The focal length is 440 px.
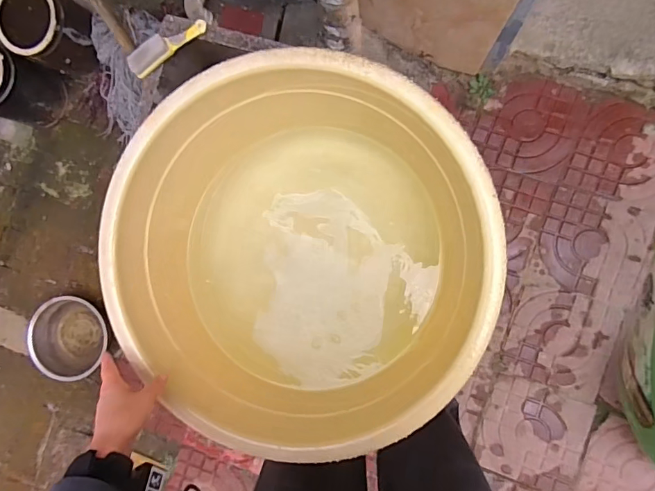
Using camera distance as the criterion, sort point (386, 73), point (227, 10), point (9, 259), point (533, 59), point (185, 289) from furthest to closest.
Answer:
point (9, 259), point (227, 10), point (533, 59), point (185, 289), point (386, 73)

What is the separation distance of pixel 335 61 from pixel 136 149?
0.917 ft

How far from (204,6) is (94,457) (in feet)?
3.842

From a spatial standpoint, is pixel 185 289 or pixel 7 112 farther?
pixel 7 112

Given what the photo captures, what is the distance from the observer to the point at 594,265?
43.64 inches

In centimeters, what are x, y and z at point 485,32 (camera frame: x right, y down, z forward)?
(33.3, -45.2, 92.5)

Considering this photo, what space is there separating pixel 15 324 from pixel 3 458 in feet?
1.262

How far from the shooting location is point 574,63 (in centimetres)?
101.7

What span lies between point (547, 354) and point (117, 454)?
1032mm

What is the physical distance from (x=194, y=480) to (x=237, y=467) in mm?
130

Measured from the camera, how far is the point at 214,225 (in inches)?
29.30

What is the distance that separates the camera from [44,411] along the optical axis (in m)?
1.291

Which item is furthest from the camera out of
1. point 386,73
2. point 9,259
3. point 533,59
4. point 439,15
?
point 9,259

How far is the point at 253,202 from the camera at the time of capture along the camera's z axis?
0.790 metres

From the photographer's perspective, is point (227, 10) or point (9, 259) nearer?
point (227, 10)

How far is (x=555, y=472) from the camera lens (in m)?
1.110

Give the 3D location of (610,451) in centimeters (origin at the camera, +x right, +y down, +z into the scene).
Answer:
(68.7, 50.1, 108.8)

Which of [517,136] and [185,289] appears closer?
[185,289]

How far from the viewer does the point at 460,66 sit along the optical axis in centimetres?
110.3

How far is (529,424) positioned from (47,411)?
135.1 cm

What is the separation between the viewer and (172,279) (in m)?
0.709

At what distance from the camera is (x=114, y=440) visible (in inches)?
17.06

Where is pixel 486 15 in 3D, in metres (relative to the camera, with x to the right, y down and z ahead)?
(0.316, -0.461, 0.875)
